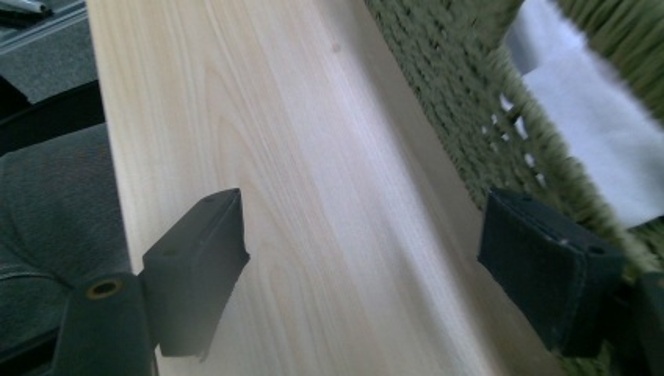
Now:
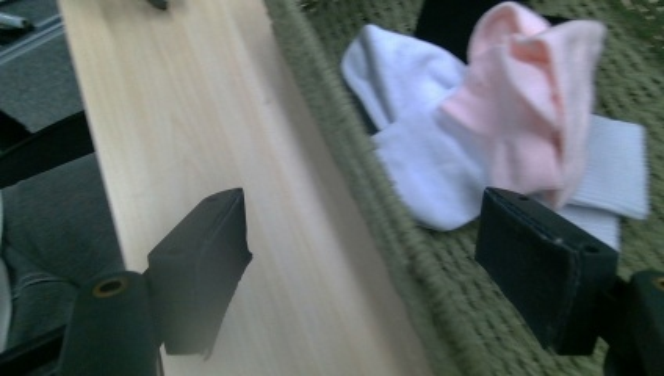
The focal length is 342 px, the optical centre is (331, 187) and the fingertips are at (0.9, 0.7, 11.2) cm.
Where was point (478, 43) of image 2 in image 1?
out of view
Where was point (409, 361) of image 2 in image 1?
out of view
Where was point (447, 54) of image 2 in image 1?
out of view
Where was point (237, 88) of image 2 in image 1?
[295, 31]
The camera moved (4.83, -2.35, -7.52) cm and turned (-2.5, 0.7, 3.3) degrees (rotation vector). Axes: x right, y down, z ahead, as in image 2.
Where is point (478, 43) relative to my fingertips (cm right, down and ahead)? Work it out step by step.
Same point in image 1: out of view, so can't triangulate
Depth by eye ~ 20.9 cm
Right of the camera ~ 9.1 cm
Down from the camera ~ -8.9 cm
Offset = (right, down, depth) - fingertips = (9.1, -8.9, 20.9) - (0.9, 0.7, 11.2) = (8.2, -9.6, 9.7) cm
Between the fingers? no
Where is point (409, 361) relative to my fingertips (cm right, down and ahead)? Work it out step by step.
Same point in image 1: out of view, so can't triangulate
Depth by eye ~ 22.1 cm
Right of the camera = (x - centre x) * depth / focal length = (409 - 331) * 22.1 / 342 = 5.0 cm
Down from the camera = (y - centre y) * depth / focal length = (361 - 187) * 22.1 / 342 = 11.2 cm
Offset = (right, down, depth) - fingertips = (5.0, 11.2, 22.1) - (0.9, 0.7, 11.2) = (4.1, 10.5, 10.9) cm
Between the fingers? no
